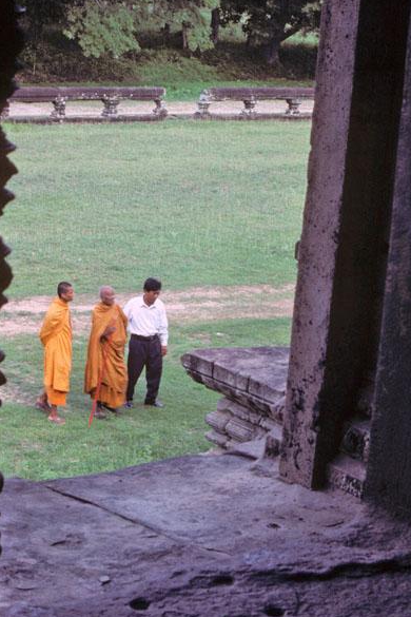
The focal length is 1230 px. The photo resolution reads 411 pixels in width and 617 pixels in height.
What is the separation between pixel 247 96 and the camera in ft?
98.7

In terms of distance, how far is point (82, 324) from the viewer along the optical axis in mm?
12976

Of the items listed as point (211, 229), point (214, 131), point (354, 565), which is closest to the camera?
point (354, 565)

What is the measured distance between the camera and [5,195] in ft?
6.64

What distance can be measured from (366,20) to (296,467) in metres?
1.36

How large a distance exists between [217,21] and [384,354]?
33.3 metres

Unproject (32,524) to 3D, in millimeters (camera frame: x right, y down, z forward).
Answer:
(-454, 565, 3206)

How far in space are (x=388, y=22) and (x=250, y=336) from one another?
869 centimetres

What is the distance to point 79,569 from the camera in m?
2.85

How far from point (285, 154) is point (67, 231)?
9.20 m

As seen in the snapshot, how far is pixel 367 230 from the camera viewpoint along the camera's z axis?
369 centimetres

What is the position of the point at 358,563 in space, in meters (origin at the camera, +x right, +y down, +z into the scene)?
(0.36, 0.59, 2.87)

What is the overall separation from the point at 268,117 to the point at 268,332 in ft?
59.7

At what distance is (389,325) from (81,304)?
1052 centimetres

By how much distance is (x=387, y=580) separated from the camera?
9.24 feet

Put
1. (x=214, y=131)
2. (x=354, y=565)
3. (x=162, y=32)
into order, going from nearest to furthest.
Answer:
1. (x=354, y=565)
2. (x=214, y=131)
3. (x=162, y=32)

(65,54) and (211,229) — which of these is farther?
(65,54)

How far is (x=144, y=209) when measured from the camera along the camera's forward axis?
18773 mm

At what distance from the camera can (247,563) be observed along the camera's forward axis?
2.83 metres

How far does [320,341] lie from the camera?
3.73 metres

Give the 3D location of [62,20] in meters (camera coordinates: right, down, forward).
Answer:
(-3.54, -7.13, 30.37)

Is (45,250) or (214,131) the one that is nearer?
(45,250)

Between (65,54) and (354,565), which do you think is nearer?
(354,565)
